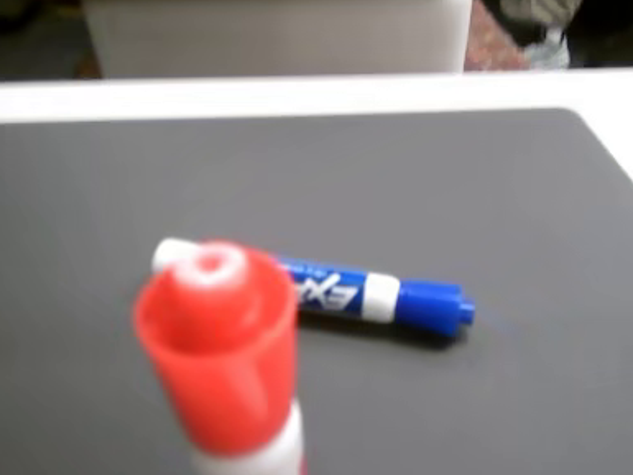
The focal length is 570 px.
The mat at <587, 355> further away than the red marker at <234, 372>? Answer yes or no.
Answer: yes
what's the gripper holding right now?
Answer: can't tell, no gripper fingers in view
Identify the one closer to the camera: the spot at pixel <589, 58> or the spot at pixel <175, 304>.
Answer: the spot at pixel <175, 304>
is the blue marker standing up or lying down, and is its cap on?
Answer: it's lying on its side with the cap on.
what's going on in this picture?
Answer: a blue expo marker lies on a dark grey surface with a white edge, and a blurry red-topped marker points up close to the camera.
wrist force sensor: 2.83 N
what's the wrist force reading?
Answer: 2.83 N
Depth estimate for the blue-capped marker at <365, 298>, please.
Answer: 19.7 cm
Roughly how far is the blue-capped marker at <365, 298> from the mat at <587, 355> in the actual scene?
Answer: 7.8 cm
